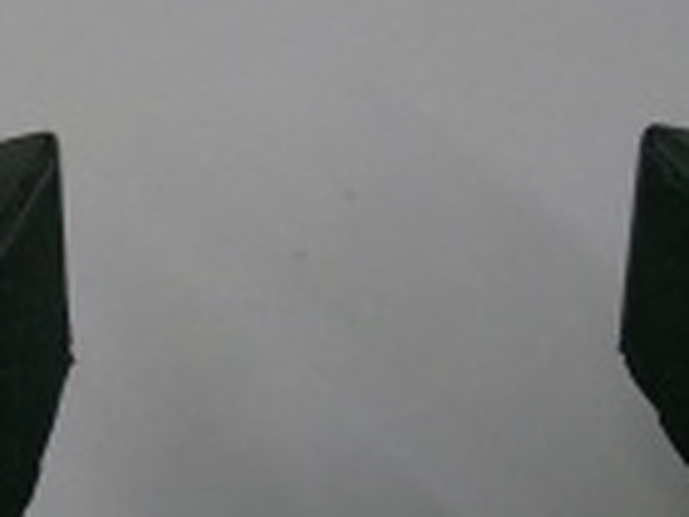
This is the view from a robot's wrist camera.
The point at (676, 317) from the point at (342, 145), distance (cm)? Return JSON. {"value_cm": 8.5}
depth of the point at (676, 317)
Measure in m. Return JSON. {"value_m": 0.093}
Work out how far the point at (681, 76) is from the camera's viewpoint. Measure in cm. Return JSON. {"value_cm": 17.9}
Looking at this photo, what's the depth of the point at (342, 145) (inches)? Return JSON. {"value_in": 6.7}
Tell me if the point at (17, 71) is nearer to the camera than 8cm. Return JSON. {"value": false}
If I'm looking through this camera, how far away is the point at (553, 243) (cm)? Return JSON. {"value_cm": 15.9}
